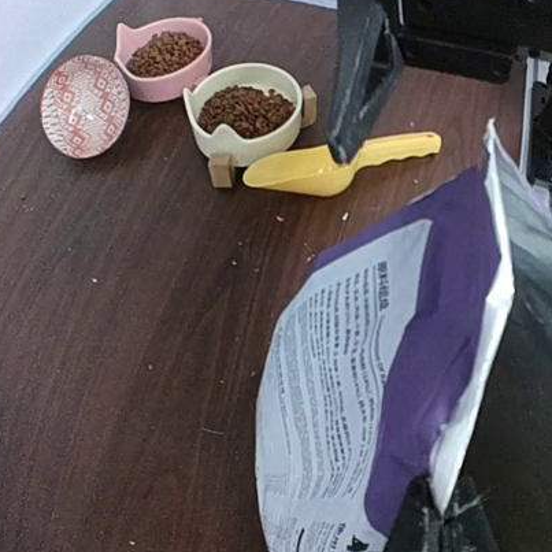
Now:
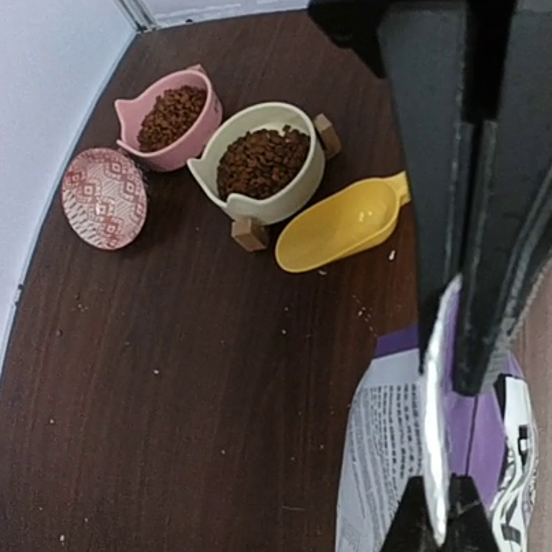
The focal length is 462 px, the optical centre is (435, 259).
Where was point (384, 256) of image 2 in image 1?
[337, 217]
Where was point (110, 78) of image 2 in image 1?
[102, 10]
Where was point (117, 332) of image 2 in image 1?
[60, 237]
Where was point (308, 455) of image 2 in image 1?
[239, 380]
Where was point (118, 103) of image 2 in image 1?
[120, 27]
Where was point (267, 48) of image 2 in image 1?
[261, 25]
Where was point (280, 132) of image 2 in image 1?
[265, 92]
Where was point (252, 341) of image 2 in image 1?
[201, 266]
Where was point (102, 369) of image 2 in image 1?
[35, 270]
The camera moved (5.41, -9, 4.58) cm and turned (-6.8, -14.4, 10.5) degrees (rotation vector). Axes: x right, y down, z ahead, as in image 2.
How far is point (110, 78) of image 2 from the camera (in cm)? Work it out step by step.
Match in image 1: (102, 10)
Lens distortion: too large to triangulate
Estimated depth ~ 58.0 cm
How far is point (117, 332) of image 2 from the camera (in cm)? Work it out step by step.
Match in image 1: (60, 237)
Lens distortion: too large to triangulate
Estimated depth ~ 42.1 cm
